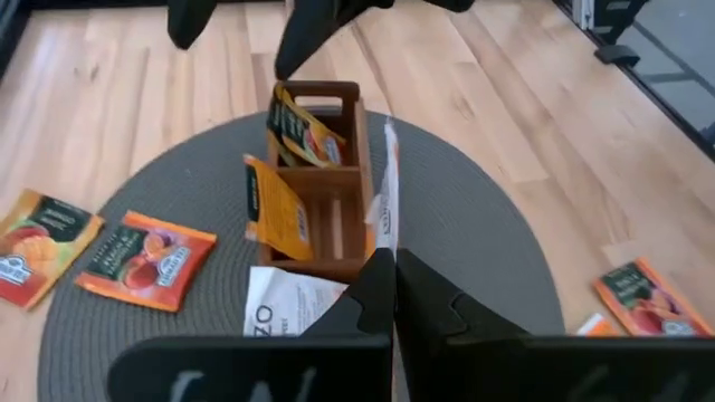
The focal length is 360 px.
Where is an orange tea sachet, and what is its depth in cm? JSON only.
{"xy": [145, 264], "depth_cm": 26.3}
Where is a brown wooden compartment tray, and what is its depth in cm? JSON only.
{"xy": [333, 189], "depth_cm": 29.3}
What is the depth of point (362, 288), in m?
0.077
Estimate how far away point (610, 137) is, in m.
0.401
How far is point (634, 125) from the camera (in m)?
0.417
